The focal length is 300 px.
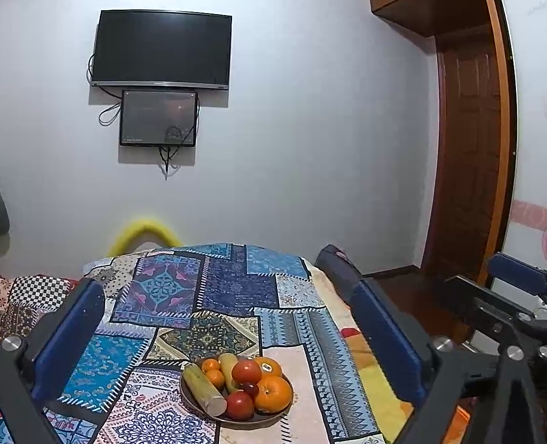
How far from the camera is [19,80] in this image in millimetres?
1024

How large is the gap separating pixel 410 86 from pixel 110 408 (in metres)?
2.446

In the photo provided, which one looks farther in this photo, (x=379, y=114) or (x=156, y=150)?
(x=379, y=114)

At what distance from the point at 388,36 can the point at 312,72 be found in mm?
794

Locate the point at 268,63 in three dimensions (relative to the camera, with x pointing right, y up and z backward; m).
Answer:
(-0.008, 0.894, -1.526)

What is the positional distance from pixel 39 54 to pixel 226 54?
1054mm

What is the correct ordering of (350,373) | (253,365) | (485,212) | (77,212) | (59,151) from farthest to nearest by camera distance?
(485,212) > (77,212) > (59,151) > (350,373) > (253,365)

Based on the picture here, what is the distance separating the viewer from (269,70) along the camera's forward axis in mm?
1541

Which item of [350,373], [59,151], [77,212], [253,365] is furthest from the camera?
[77,212]

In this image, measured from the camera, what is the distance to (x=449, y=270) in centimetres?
202.4

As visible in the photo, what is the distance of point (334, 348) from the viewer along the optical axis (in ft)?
1.851

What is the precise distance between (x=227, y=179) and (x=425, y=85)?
177.2cm

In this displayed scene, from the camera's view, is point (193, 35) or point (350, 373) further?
point (193, 35)

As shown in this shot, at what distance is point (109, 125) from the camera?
130.4 cm

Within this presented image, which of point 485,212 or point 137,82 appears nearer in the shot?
point 137,82

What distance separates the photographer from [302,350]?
58.6 centimetres

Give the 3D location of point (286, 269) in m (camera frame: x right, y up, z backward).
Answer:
(0.041, -0.144, -0.898)

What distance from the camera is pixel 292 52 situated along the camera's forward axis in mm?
1560

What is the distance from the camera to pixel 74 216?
134.4 cm

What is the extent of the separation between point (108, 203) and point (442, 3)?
2.384 metres

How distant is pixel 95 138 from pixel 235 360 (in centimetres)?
134.2

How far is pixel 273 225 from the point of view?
179.5 centimetres

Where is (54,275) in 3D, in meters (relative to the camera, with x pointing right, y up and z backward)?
(-1.245, -0.344, -1.367)
